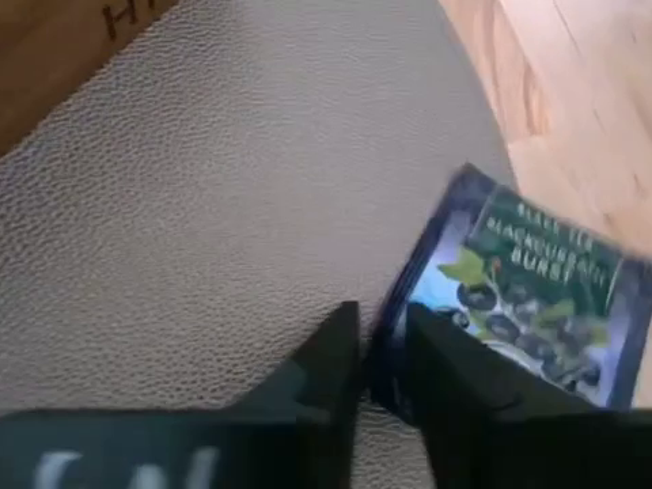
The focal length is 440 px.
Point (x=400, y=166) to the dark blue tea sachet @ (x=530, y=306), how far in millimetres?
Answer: 52 millimetres
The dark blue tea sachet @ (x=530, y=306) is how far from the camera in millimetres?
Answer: 113 millimetres
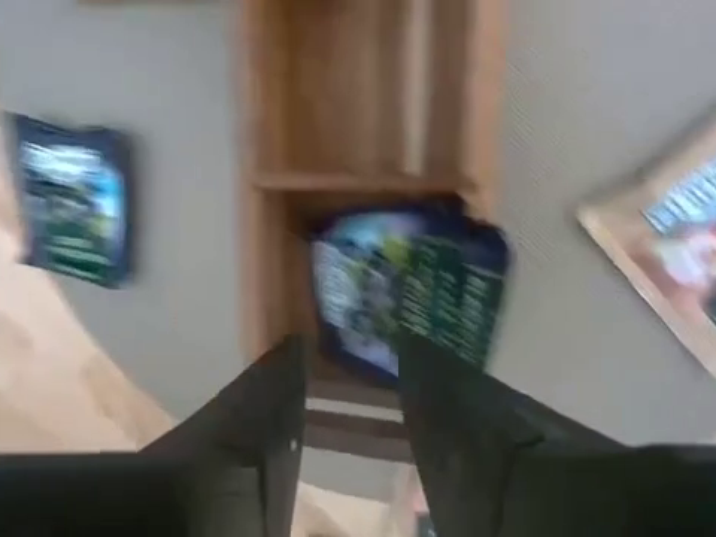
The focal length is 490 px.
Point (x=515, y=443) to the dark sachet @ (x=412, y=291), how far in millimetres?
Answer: 88 millimetres
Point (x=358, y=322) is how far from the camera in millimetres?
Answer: 168 millimetres
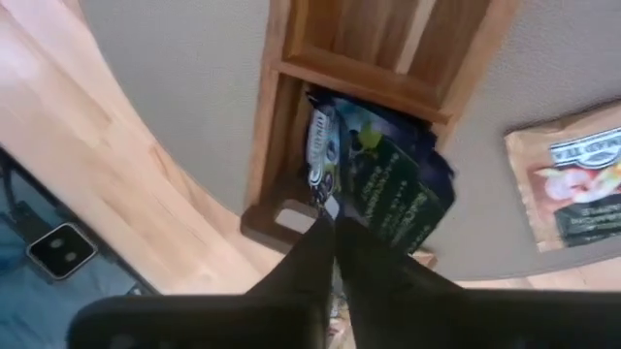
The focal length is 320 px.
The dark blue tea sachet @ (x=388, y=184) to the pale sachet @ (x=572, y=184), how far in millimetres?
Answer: 107 millimetres
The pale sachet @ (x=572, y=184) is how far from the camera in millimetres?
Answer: 155 millimetres
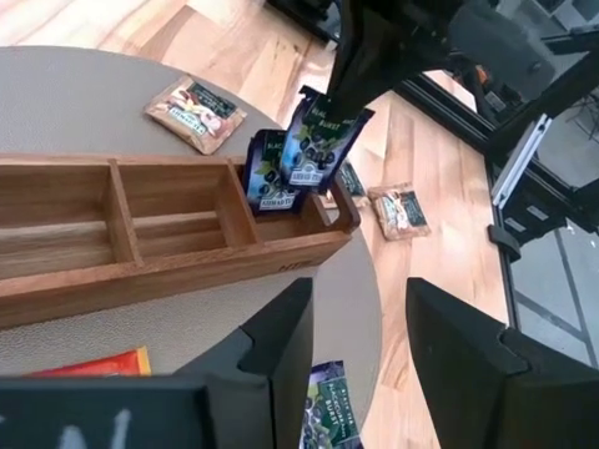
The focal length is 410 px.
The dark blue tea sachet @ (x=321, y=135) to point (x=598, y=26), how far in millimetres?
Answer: 459 millimetres
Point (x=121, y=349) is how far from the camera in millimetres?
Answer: 240 millimetres
